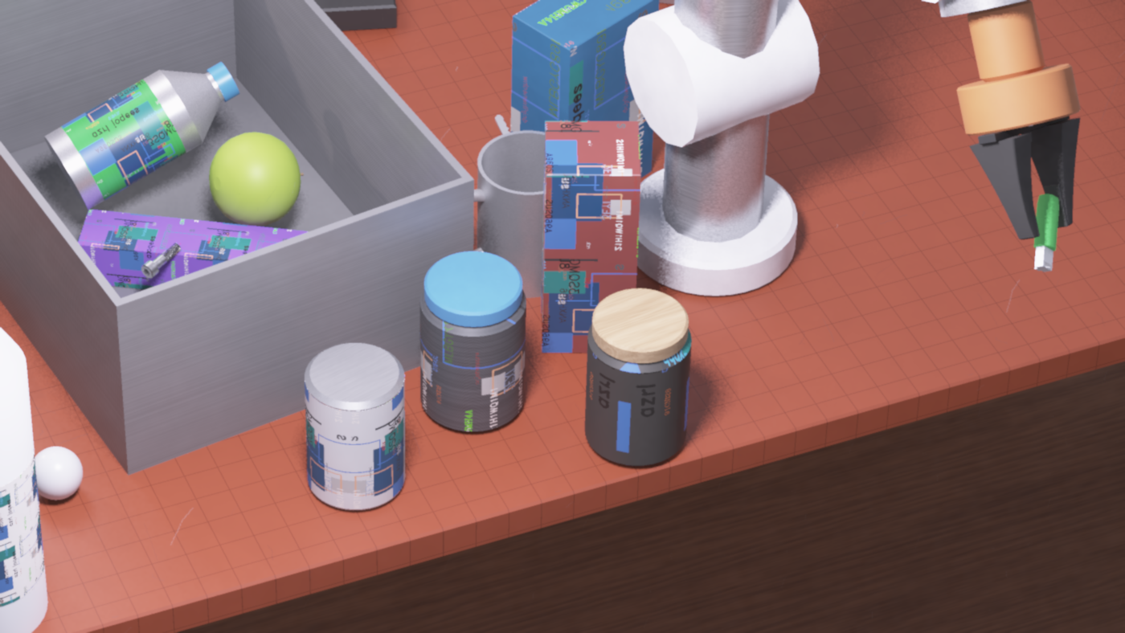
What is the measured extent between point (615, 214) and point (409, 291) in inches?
6.69

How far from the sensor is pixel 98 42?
328.1 centimetres

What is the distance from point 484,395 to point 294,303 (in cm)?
16.1

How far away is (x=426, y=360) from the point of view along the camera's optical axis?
9.955 feet

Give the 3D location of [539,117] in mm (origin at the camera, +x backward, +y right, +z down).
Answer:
(-3202, -18, -160)

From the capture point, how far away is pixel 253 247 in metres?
3.154

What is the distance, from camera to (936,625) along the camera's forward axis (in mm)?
4115

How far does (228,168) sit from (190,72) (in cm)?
22.6

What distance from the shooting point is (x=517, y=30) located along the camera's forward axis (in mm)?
3167

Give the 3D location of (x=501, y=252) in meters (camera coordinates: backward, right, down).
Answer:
(-3.159, -0.049, -0.051)

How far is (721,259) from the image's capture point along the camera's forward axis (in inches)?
124.78

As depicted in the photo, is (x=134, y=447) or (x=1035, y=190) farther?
(x=1035, y=190)

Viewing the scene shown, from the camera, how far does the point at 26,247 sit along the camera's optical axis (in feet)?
10.023

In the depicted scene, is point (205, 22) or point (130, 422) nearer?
point (130, 422)

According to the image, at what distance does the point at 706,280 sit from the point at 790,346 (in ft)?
0.289

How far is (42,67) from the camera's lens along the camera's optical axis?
128.51 inches

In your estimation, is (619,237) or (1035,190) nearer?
(619,237)
